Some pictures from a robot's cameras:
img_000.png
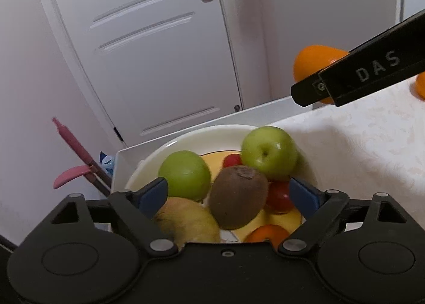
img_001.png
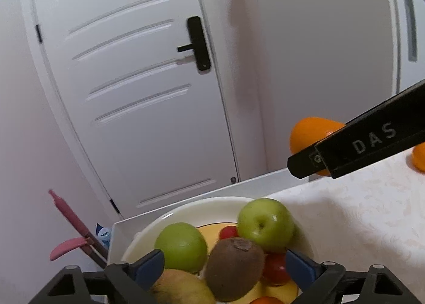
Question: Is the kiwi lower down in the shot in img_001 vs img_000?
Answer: Yes.

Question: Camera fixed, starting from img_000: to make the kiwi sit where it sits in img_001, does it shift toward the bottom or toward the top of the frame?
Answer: Toward the bottom.

